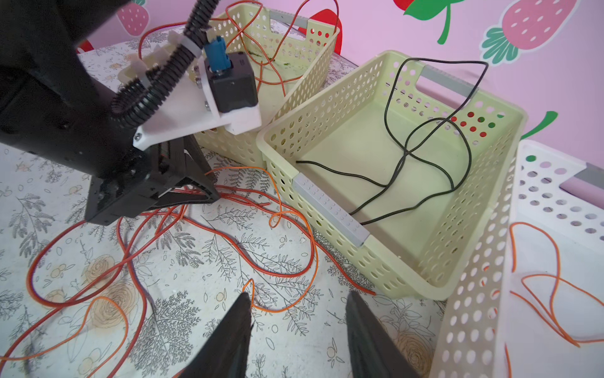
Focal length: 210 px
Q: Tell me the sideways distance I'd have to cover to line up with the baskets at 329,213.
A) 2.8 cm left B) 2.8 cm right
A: B
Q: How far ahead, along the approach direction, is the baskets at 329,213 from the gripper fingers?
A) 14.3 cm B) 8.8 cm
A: B
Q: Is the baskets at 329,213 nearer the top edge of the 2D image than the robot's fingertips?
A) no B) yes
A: B
